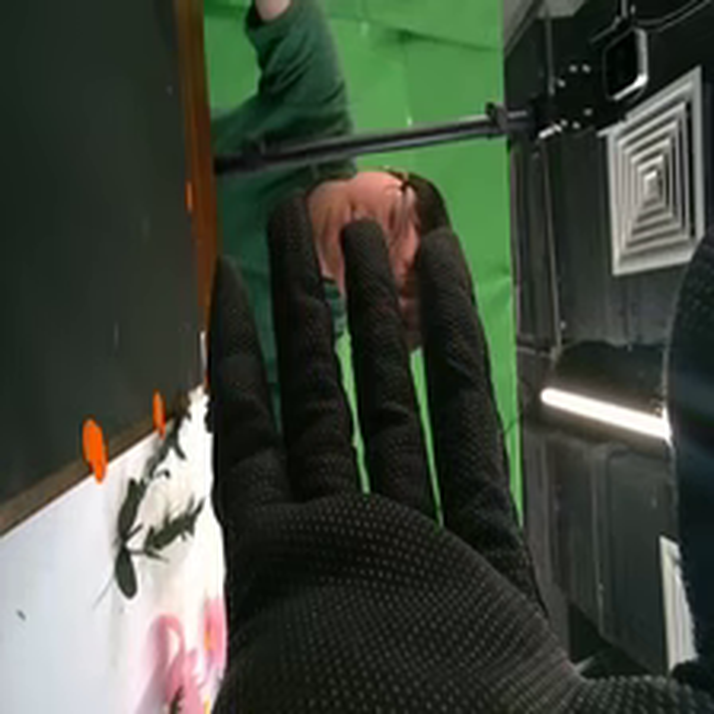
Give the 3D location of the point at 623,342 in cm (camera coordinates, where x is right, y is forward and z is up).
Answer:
(138.6, 188.5, 3.5)

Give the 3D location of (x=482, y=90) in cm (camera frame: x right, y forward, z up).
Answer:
(50.6, 148.2, 61.3)

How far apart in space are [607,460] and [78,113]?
8.027ft

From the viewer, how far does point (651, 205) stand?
168.3 cm

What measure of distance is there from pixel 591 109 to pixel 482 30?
1.137m

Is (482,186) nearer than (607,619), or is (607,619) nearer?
(482,186)

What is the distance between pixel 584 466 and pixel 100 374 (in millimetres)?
2521

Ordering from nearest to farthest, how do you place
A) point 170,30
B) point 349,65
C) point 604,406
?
1. point 170,30
2. point 349,65
3. point 604,406

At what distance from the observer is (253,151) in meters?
0.560

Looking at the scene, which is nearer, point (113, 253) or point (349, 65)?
point (113, 253)

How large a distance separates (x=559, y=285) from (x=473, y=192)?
1.125 m

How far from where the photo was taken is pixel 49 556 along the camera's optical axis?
0.156 metres

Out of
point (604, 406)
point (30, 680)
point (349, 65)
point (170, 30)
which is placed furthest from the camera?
point (604, 406)

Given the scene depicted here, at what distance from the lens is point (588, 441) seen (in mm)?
2165

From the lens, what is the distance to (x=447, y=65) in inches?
57.90

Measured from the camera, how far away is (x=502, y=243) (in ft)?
4.908

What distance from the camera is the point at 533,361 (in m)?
2.544

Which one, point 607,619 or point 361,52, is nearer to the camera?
point 361,52

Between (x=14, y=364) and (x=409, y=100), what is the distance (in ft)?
4.806

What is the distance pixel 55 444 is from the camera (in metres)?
0.164

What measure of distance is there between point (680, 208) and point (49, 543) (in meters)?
2.137

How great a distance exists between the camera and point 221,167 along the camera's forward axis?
55.1cm

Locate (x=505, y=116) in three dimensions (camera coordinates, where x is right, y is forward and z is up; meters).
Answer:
(0.237, 0.588, 0.220)
